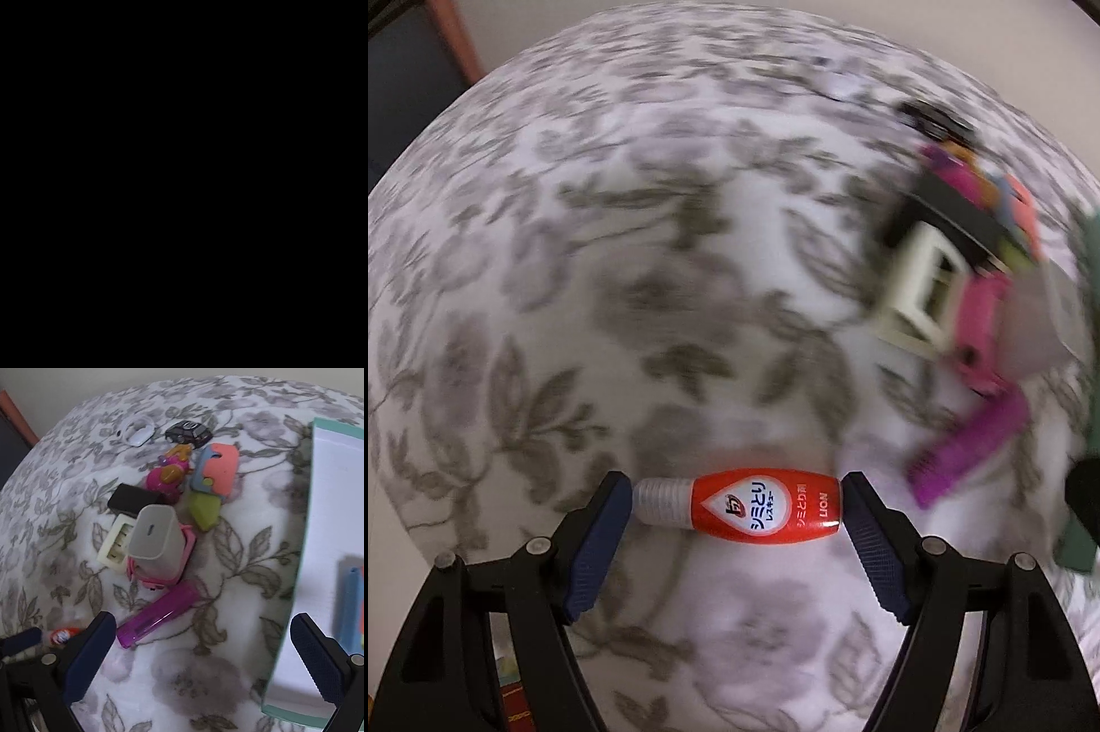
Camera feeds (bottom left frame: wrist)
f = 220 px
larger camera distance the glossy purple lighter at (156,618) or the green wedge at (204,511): the green wedge
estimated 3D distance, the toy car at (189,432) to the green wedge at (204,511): 12.3 cm
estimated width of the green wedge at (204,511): 2.9 cm
